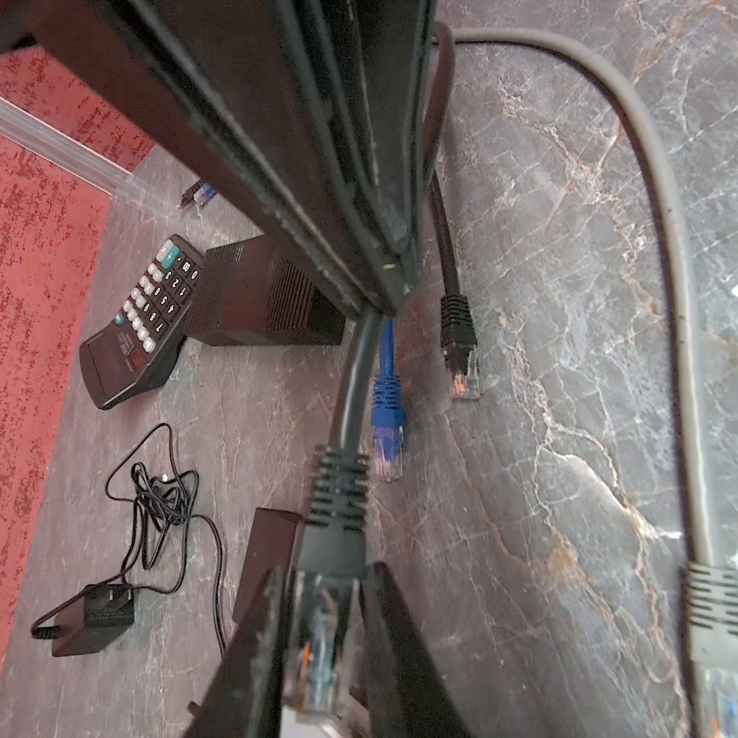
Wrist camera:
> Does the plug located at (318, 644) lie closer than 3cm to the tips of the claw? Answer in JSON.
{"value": true}
